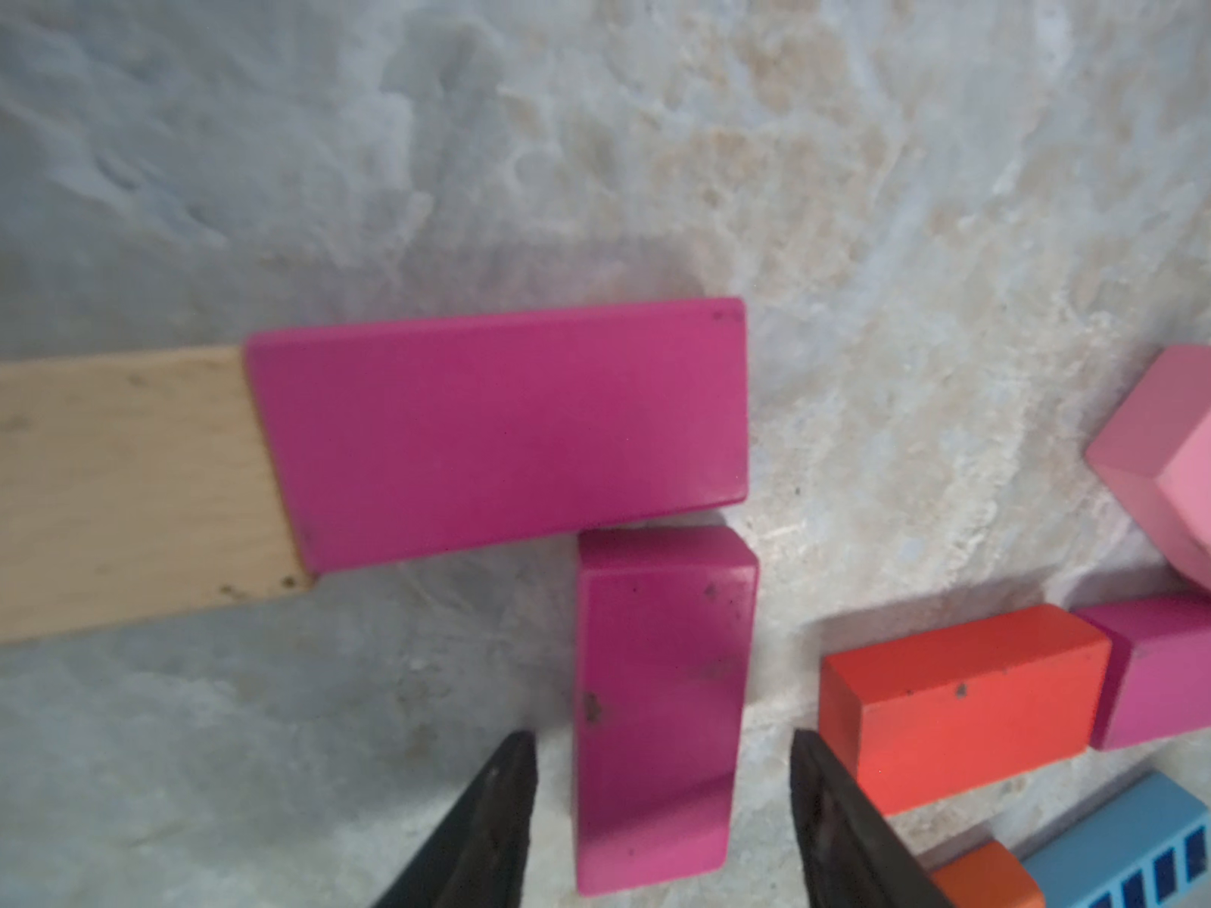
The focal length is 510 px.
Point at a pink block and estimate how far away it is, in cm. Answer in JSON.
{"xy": [667, 584], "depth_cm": 7.9}
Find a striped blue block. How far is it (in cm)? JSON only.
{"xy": [1131, 856], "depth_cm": 14.0}
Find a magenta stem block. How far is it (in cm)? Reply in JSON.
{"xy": [1202, 663], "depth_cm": 11.7}
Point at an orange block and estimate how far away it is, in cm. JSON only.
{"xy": [950, 707], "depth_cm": 10.1}
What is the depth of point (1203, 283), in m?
0.107
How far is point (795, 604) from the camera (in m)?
0.104
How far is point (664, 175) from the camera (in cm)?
7.7
